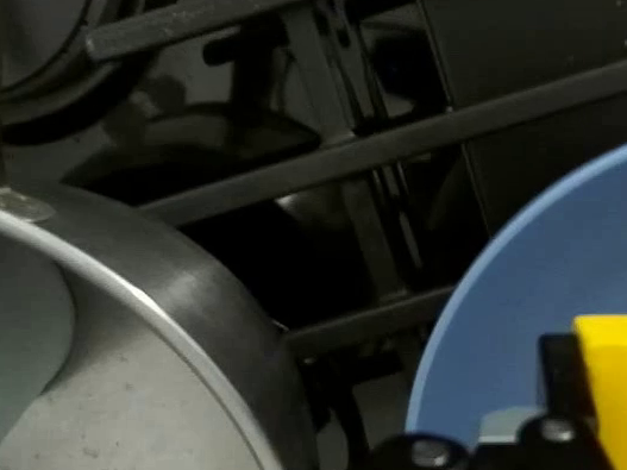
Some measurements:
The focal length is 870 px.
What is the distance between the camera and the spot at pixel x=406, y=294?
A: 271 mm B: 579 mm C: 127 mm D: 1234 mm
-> A
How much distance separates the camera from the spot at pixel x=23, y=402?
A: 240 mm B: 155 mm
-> A
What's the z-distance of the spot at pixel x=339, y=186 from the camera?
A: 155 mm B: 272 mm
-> B
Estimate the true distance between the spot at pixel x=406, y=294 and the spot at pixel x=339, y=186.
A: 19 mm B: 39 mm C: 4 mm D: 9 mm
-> B
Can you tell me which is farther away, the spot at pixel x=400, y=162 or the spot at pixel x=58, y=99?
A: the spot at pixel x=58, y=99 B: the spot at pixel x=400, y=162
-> A
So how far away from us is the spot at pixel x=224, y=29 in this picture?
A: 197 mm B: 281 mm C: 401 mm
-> B
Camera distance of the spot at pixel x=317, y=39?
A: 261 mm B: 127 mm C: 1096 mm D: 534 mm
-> A
